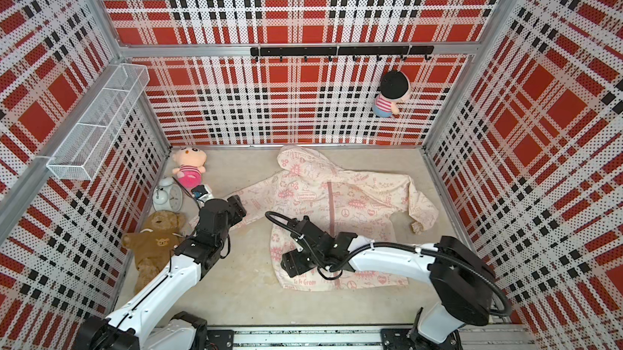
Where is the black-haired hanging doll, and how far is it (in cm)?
(395, 84), 93.9 cm
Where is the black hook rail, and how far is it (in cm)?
(404, 51), 89.9 cm
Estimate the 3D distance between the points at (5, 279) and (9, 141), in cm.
28.1
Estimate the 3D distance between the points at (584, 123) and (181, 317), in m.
1.031
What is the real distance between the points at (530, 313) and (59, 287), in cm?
124.6
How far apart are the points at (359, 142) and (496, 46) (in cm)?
57.7
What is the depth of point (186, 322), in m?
0.650
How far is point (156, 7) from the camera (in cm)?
82.9
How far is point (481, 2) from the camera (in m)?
0.823
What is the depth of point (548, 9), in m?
0.702
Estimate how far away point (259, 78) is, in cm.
102.8
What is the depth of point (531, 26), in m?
0.749
